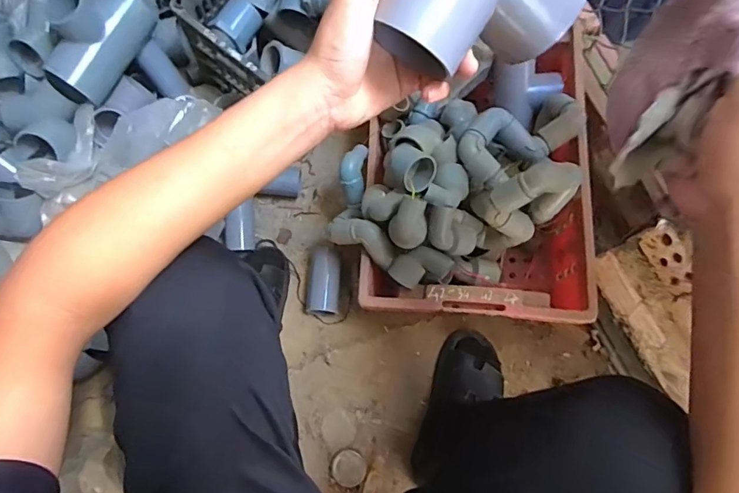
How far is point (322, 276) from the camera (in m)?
0.840
